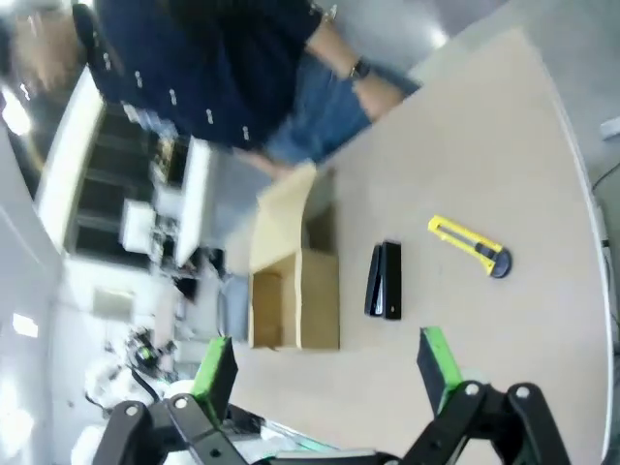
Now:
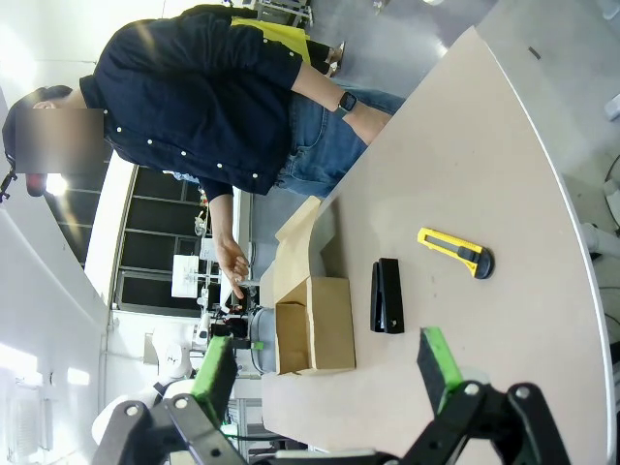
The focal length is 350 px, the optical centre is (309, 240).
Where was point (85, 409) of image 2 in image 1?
[32, 362]
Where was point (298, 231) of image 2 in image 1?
[285, 198]
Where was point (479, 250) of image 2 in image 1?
[498, 249]
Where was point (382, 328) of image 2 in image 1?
[378, 313]
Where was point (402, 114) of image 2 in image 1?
[424, 94]
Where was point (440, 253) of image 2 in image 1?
[453, 245]
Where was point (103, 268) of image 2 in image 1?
[58, 216]
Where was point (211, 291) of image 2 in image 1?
[165, 248]
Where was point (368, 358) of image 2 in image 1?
[358, 342]
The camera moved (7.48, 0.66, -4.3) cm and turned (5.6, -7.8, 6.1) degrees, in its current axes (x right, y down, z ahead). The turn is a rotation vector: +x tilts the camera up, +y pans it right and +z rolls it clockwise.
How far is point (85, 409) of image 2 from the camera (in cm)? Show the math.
Match in image 1: (32, 362)
Lens distortion: too large to triangulate
Estimated depth ≈ 377.0 cm
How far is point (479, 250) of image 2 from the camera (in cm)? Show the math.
Match in image 1: (498, 249)
Lens distortion: too large to triangulate
Estimated depth ≈ 38.7 cm
